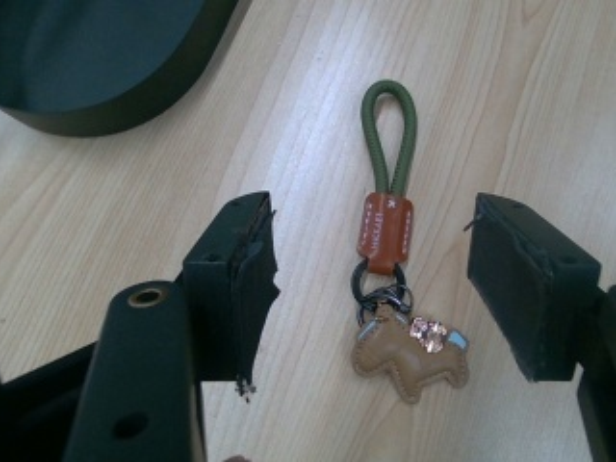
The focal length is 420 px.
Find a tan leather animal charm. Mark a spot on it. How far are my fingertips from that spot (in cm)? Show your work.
Where the fingertips would meet: pixel (383, 238), depth ≈ 11.2 cm
Tan leather animal charm: pixel (395, 343), depth ≈ 19.8 cm
Ahead = object depth − fingertip depth = 19.8 − 11.2 = 8.6 cm
Right of the fingertips ≈ 1.3 cm
Down from the fingertips ≈ 5.1 cm
Total distance = √(ahead² + right² + down²) = √(8.6² + 1.3² + 5.1²) = 10.1 cm
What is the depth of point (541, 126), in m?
0.230
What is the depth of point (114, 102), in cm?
21.2
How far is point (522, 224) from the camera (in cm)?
9.2
